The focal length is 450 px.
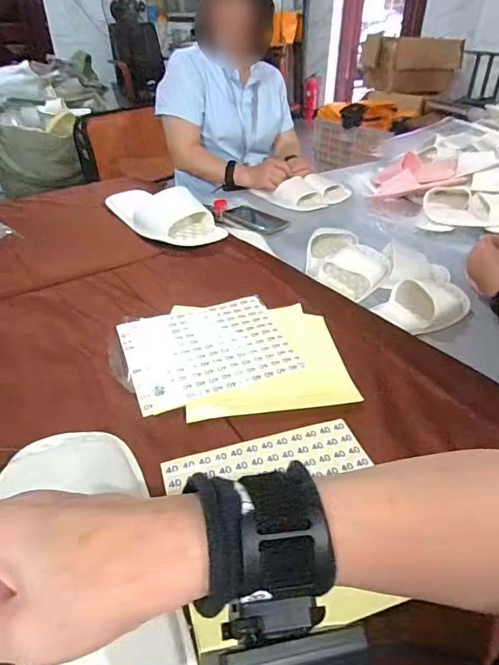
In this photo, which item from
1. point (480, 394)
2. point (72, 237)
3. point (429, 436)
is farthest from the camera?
point (72, 237)

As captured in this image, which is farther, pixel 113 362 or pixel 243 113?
pixel 243 113

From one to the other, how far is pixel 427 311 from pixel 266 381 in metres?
0.397

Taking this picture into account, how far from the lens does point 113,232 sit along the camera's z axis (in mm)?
741

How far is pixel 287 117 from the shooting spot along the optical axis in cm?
142.6

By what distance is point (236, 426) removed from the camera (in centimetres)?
41.0

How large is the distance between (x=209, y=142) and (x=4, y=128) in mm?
1422

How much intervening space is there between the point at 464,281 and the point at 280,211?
454mm

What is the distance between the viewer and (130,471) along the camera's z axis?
351 mm

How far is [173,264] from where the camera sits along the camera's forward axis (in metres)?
0.658

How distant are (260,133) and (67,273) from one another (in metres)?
0.910

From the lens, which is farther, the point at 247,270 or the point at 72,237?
the point at 72,237

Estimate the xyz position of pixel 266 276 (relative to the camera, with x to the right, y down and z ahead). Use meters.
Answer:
(0.024, -0.080, 0.629)

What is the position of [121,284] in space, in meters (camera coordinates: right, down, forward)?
(-0.175, -0.065, 0.607)

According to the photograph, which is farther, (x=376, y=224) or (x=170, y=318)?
(x=376, y=224)

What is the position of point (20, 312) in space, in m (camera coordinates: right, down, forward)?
(-0.280, -0.025, 0.546)

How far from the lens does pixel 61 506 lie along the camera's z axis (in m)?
0.189

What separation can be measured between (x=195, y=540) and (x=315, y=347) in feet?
1.126

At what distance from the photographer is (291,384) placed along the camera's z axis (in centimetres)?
45.2

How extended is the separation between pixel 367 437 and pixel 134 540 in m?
0.267

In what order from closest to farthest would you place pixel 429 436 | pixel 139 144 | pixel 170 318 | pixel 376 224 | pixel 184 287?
1. pixel 429 436
2. pixel 170 318
3. pixel 184 287
4. pixel 376 224
5. pixel 139 144

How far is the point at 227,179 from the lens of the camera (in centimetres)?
121.9

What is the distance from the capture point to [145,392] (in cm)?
43.8
